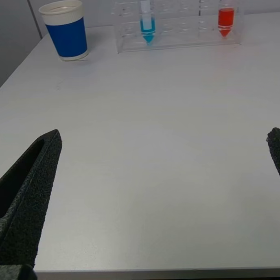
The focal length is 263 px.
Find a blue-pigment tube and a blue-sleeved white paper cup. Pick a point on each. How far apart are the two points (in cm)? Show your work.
Blue-pigment tube: pixel (148, 24), depth: about 49.8 cm
Blue-sleeved white paper cup: pixel (64, 31), depth: about 47.6 cm
Gap across the image: about 15.3 cm
Depth gap = 49.8 - 47.6 = 2.2 cm
Total distance = sqrt(gap across the image^2 + depth gap^2) = sqrt(15.3^2 + 2.2^2) = 15.5 cm
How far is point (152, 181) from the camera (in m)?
0.271
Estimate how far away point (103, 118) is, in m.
0.360
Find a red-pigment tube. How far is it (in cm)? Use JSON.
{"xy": [225, 20], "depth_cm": 48.0}
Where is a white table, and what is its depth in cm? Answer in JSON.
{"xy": [154, 163], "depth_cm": 28.9}
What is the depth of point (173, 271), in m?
0.205
